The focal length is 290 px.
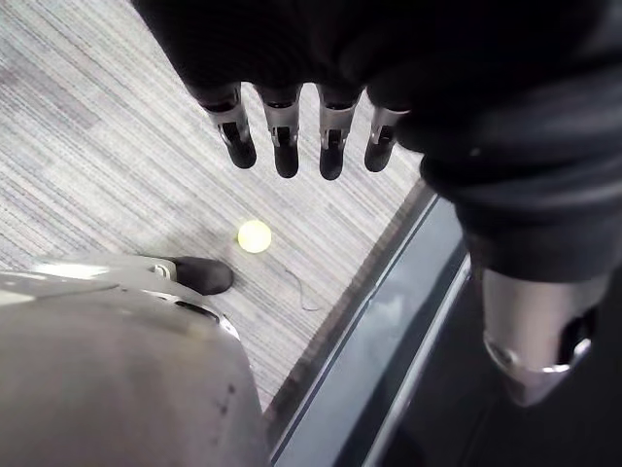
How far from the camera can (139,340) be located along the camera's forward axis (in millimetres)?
130

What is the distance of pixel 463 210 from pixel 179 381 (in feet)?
0.39

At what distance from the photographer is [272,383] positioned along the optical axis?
22.52 inches

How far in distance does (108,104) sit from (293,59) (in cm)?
61.6

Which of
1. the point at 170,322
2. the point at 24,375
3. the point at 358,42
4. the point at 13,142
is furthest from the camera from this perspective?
the point at 13,142

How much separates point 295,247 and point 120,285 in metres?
0.41

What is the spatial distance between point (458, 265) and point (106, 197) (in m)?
0.67

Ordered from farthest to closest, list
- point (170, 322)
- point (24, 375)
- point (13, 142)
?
1. point (13, 142)
2. point (170, 322)
3. point (24, 375)

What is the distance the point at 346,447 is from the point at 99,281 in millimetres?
450

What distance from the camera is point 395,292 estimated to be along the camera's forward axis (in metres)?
0.55

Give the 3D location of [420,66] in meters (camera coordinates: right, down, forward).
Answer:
(0.018, -0.032, 0.054)

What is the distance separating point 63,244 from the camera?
48.9 centimetres

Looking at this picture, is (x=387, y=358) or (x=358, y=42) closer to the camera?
(x=358, y=42)

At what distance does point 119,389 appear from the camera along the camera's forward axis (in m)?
0.10

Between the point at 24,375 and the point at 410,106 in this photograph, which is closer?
the point at 410,106

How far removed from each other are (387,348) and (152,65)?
0.68 meters

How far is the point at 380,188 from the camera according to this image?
71.0 cm

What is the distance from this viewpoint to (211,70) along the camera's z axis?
8.5 centimetres

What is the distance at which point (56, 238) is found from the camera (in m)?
0.49

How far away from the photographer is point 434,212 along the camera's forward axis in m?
0.59

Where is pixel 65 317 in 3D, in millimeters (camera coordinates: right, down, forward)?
(-105, 31, 121)

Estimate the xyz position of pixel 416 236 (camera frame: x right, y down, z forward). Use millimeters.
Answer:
(186, -10, 571)

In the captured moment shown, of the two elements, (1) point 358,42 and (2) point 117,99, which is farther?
(2) point 117,99
